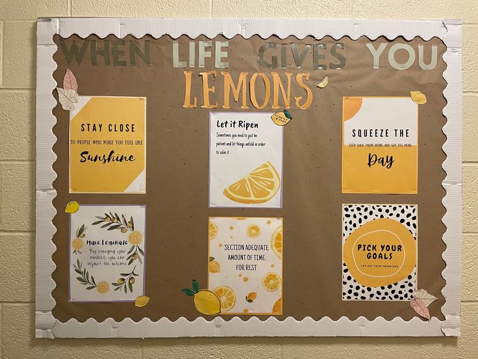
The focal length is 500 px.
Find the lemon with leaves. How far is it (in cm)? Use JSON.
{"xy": [204, 300], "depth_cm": 144.0}
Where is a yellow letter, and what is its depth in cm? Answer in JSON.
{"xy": [234, 89], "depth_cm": 144.7}
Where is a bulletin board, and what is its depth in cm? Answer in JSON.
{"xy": [247, 177], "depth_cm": 144.5}
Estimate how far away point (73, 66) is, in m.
1.439
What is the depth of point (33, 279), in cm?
145.2
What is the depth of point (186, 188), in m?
1.443
